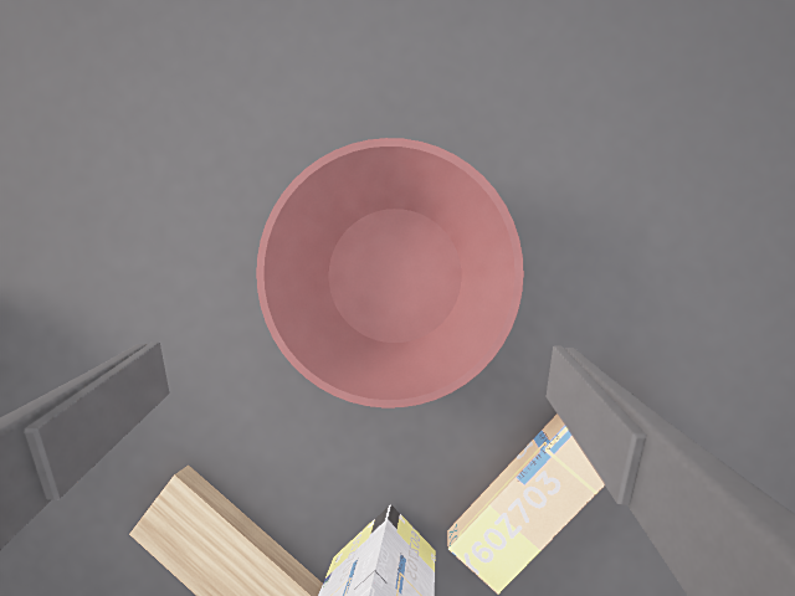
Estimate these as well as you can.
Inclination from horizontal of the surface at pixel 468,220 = 56 degrees
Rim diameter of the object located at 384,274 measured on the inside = 8 cm
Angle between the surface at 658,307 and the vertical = 90 degrees
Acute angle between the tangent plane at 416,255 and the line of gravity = 90 degrees
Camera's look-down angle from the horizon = 83 degrees
